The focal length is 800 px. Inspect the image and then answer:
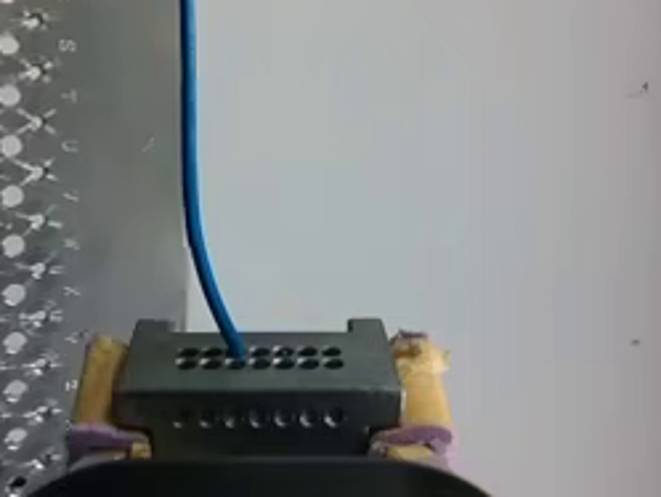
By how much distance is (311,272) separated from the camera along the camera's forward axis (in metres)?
0.381

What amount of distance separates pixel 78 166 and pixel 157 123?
0.125ft

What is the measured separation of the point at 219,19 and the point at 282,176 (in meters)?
0.075

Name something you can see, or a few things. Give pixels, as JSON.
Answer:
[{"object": "connector", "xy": [256, 386]}]

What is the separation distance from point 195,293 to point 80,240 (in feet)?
0.181

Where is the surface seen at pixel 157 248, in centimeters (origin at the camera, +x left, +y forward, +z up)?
(7.4, 33.7, 0.0)

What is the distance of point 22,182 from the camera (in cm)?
31.3

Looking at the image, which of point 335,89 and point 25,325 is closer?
point 25,325

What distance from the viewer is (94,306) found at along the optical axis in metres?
0.328

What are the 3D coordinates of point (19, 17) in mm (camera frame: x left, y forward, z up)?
(123, 308, 92)

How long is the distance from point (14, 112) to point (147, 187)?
61 millimetres

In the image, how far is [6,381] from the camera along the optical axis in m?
0.316

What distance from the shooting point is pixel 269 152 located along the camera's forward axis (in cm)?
36.3

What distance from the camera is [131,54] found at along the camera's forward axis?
32.7cm

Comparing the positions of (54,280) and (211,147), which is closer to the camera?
(54,280)

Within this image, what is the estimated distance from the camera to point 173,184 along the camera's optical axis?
1.109 ft

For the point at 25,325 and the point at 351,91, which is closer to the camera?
the point at 25,325

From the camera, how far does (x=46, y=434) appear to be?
1.061ft
